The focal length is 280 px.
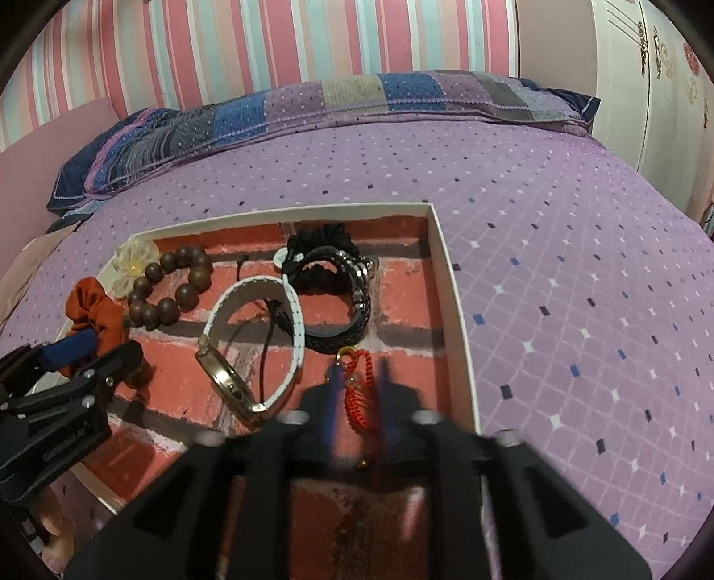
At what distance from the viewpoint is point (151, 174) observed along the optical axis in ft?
2.070

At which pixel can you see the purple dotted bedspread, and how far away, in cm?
(558, 223), 23.5 cm

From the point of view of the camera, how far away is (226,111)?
61.3cm

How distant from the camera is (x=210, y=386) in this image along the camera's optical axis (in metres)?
0.144

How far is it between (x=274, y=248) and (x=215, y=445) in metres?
0.194

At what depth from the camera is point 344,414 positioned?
0.130m

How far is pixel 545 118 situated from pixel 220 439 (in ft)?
3.500

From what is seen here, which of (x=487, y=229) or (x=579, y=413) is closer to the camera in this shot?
(x=579, y=413)

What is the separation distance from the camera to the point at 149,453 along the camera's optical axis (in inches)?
4.29

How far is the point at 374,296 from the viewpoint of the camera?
18.5 centimetres

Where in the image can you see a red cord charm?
[357,402]

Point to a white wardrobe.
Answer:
(661,80)

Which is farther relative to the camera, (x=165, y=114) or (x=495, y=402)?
(x=165, y=114)

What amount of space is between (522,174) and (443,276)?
1.005ft

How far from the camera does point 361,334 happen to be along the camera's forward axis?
0.538 ft

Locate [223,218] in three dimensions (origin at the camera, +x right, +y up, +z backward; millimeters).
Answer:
(-125, 69, -229)

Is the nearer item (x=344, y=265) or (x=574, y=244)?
(x=344, y=265)

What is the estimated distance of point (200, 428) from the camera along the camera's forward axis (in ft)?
0.408

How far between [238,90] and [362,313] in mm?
1457

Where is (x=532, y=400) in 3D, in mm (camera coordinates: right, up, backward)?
(97, -59, -121)
